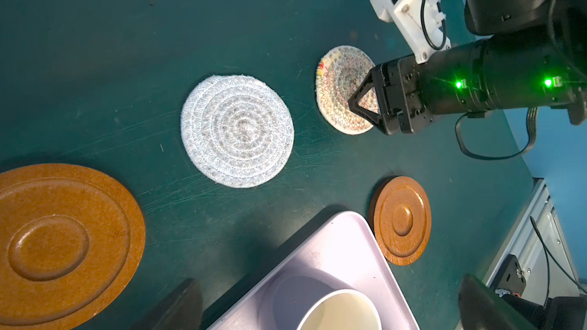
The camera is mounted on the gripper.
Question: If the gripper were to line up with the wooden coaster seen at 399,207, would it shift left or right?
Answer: right

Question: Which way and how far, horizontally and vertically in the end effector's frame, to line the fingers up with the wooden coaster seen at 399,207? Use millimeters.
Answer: right 98 millimeters and down 151 millimeters

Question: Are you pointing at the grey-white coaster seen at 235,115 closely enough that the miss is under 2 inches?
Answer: no

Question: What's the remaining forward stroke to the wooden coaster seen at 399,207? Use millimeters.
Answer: 209 millimeters

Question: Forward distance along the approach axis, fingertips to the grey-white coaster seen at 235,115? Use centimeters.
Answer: 17.3 centimeters

